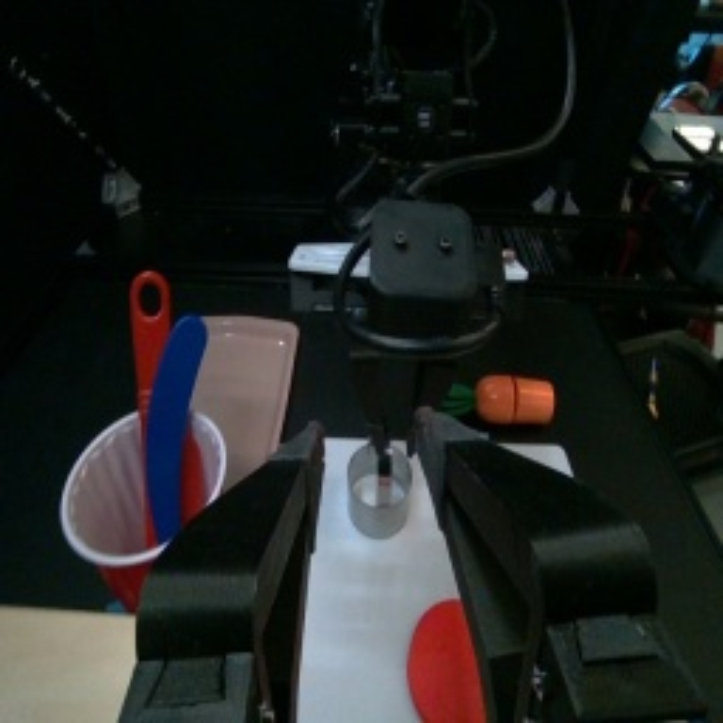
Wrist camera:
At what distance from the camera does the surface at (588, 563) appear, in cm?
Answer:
7.2 centimetres.
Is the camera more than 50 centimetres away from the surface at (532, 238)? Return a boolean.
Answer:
True
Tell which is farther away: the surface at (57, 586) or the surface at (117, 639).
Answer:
The surface at (57, 586).
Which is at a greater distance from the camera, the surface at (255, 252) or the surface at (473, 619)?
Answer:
The surface at (255, 252).
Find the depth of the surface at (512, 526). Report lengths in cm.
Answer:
8.1 centimetres.
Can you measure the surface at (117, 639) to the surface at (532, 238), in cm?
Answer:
66.9 centimetres.
